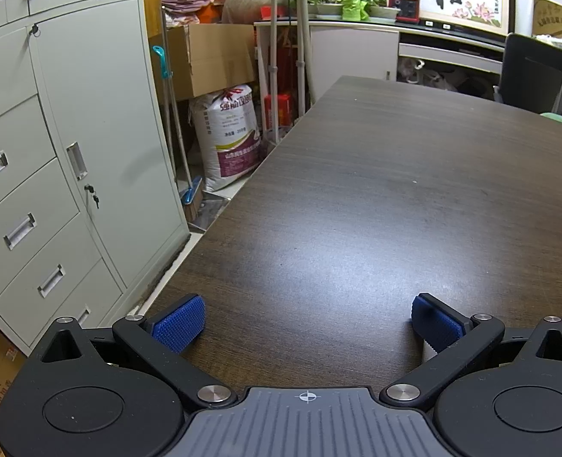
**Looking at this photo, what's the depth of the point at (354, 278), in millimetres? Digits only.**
173

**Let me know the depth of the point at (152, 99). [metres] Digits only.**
0.982

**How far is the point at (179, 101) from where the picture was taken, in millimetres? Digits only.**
1413

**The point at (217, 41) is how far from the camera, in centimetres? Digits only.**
126.9

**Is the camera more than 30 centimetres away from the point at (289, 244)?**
No

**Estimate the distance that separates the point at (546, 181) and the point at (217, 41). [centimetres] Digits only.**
142.8

